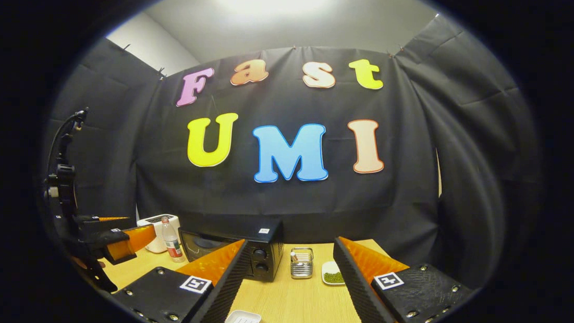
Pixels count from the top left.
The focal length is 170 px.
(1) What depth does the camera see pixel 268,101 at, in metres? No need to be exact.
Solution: It's 0.81 metres away.
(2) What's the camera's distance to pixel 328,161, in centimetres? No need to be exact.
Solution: Roughly 73 centimetres from the viewpoint.
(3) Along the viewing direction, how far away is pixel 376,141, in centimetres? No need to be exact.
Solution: Its depth is about 71 centimetres.
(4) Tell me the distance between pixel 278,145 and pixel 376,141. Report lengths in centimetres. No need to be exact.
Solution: 47 centimetres
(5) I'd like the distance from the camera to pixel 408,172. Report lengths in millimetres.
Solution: That's 643 millimetres.
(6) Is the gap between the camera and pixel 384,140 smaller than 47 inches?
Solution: Yes.
